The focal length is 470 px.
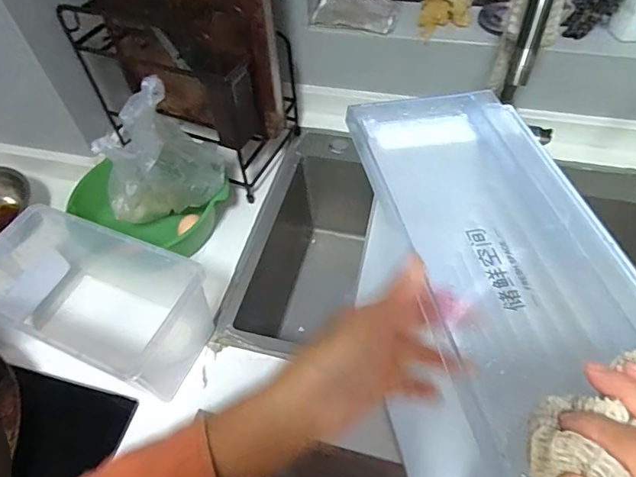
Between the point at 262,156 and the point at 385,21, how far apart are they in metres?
0.309

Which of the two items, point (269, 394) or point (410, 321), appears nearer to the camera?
point (269, 394)

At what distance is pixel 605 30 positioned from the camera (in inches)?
30.05

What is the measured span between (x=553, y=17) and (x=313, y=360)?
1.597ft

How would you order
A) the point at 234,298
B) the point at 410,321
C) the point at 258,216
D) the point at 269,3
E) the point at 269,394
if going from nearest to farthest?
the point at 269,394
the point at 410,321
the point at 269,3
the point at 234,298
the point at 258,216

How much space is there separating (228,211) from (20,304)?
332mm

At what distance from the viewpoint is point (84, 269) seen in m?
0.718

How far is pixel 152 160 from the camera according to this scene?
54.7 cm

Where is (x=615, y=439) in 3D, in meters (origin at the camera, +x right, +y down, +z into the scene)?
(0.133, 0.090, 0.210)

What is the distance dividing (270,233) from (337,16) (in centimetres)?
39.0

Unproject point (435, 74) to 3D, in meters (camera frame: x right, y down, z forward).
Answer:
(0.232, -0.324, 0.936)

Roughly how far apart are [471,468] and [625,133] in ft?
2.097

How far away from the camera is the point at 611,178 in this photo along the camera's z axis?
2.721ft

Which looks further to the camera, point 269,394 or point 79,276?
point 79,276

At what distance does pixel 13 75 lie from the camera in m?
0.931

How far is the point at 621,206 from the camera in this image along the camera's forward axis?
2.810 ft

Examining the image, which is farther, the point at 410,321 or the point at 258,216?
the point at 258,216

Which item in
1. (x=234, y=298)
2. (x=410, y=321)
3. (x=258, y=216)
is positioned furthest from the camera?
(x=258, y=216)

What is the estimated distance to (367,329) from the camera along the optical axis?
27.9 cm

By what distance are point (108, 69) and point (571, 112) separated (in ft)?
2.558

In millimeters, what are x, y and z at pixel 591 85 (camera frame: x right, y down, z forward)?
(446, -250, 776)

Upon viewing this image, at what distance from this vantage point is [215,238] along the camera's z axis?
0.777 meters

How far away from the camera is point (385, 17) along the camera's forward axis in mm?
802
